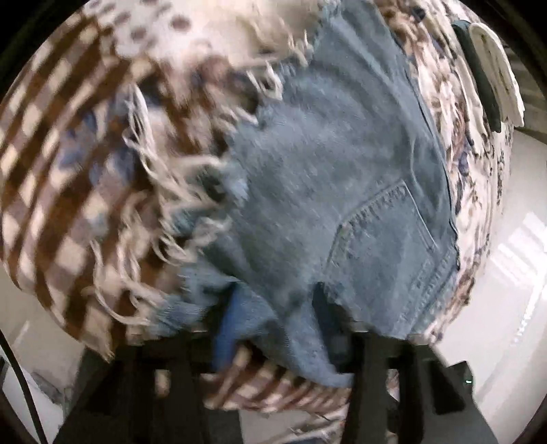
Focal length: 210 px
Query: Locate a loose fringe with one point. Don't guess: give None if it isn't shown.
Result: x=175, y=192
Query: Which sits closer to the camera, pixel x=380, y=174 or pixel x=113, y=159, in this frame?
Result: pixel x=113, y=159
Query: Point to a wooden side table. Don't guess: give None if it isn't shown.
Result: None
